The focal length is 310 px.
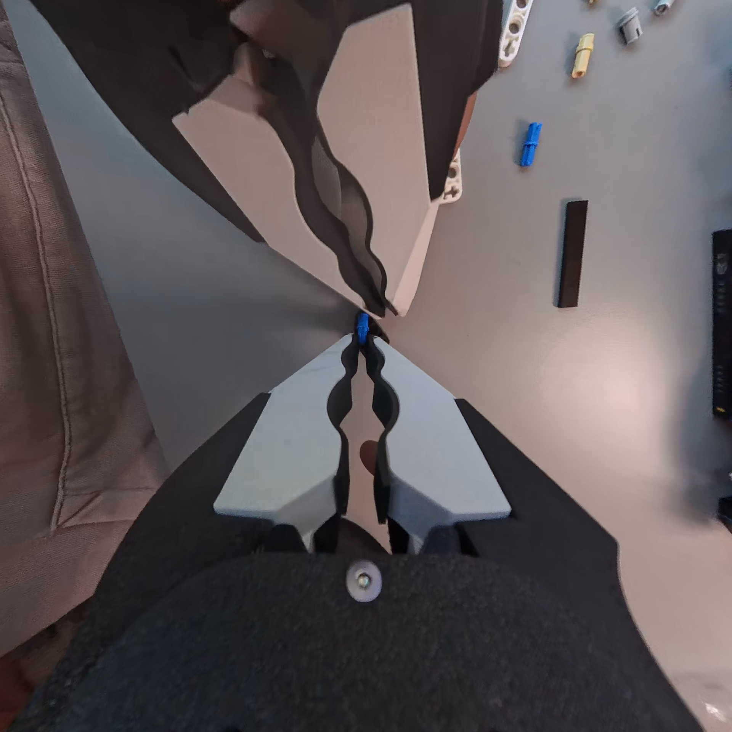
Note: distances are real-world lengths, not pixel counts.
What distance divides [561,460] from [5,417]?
28.1cm

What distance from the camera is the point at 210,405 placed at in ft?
0.579

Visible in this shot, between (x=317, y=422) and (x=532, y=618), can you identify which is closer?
(x=532, y=618)

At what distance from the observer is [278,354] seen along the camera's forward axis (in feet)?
0.547

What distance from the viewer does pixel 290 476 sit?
0.232ft

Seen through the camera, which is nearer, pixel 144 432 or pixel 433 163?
pixel 433 163

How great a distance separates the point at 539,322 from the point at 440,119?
11.5cm

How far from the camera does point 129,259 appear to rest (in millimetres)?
156

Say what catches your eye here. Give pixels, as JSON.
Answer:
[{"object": "blue pin", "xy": [361, 328]}]

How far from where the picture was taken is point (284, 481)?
6.9 centimetres

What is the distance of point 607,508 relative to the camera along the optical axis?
0.185 m

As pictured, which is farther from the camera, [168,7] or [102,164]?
[102,164]

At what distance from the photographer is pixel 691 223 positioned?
0.465 feet

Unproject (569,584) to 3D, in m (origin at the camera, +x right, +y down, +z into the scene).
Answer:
(0.035, 0.038, 0.053)

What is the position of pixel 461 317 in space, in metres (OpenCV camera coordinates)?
(0.049, -0.025, 0.158)

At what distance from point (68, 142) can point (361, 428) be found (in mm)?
197

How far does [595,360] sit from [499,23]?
0.149 meters

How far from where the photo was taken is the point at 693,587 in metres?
0.198
